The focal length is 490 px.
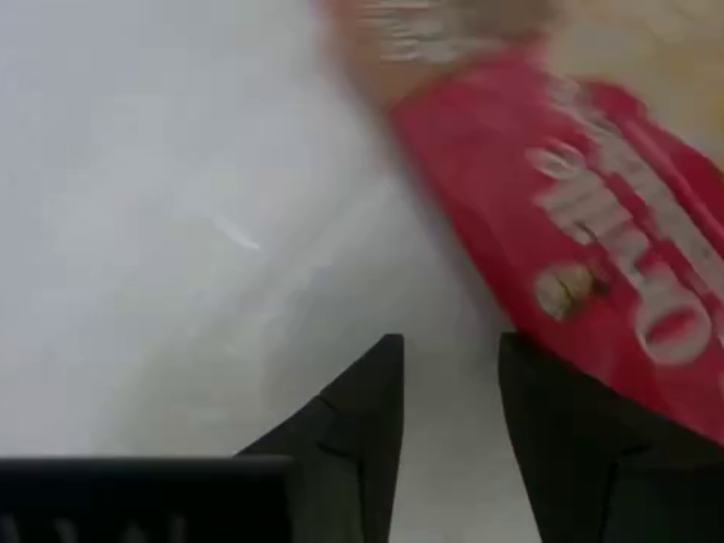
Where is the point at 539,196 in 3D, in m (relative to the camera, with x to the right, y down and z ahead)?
(0.034, -0.014, 0.091)

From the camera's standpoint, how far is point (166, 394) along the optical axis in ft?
0.32

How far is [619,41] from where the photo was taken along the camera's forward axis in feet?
0.31

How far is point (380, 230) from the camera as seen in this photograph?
0.11m

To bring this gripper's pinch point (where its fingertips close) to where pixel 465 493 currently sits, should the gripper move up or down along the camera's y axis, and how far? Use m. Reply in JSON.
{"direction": "down", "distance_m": 0.028}

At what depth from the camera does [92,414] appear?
9.8 centimetres

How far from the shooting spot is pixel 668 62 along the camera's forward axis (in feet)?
0.31

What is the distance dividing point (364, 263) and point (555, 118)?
0.05 m

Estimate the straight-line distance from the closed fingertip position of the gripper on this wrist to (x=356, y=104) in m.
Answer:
0.06

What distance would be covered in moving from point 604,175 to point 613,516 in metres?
0.06

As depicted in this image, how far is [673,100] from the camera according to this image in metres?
0.09

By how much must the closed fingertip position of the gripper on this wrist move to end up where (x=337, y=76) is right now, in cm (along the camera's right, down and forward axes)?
(-2.6, -6.3, 0.1)

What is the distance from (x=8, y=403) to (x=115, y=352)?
21 mm

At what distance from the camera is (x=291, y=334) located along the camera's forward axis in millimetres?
102

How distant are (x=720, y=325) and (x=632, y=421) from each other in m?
0.04

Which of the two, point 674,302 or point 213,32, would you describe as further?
point 213,32

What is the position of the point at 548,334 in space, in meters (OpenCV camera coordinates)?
(0.036, 0.012, 0.090)

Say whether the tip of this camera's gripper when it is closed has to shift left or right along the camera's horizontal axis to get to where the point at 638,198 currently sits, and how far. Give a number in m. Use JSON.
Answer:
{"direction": "right", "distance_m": 0.033}

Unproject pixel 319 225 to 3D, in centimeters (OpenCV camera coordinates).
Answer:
(-0.9, -1.0, 10.6)

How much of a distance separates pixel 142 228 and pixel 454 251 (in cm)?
6.6

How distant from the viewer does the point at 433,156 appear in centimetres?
9.7

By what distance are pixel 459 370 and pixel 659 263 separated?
0.05 meters

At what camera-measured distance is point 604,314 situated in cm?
8.9
